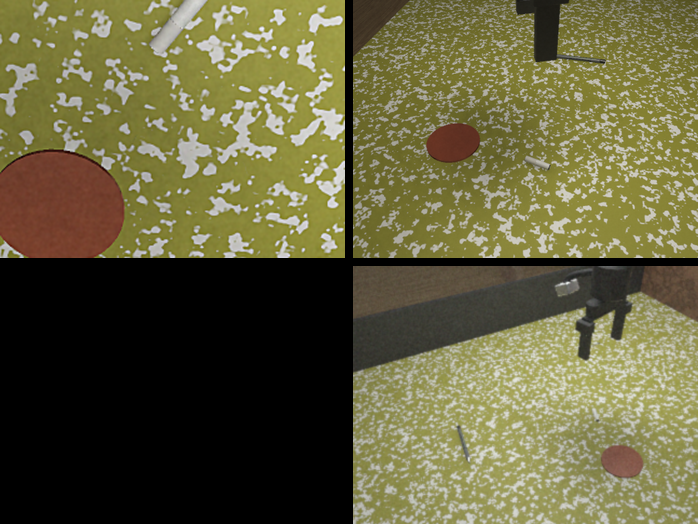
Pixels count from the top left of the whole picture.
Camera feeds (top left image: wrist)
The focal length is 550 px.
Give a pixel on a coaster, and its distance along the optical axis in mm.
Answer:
(56, 207), 386 mm

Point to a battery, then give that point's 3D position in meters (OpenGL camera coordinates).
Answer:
[179, 20], at (0.004, 0.064, -0.323)

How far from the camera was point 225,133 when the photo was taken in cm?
37.1

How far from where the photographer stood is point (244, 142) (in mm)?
374

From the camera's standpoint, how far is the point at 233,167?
38.3 cm

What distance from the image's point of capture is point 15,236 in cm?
39.6

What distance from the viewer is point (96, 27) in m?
0.333

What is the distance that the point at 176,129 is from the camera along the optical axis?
0.367 metres

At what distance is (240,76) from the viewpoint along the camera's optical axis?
353 millimetres
